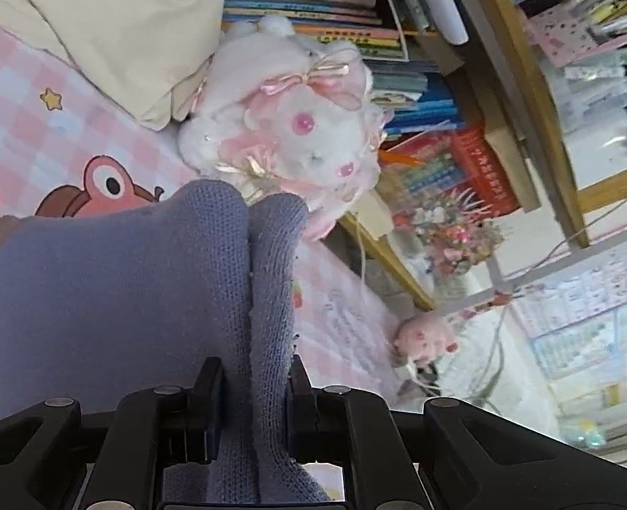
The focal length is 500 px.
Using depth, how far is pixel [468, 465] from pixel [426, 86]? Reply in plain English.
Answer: My estimate is 552 mm.
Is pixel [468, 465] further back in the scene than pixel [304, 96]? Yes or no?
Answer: No.
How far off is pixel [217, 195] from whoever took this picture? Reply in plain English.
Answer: Roughly 140 mm.
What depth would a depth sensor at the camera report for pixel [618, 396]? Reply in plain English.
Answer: I'd estimate 2329 mm.
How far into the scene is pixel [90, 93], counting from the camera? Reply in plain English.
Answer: The camera is 347 mm from pixel [90, 93].
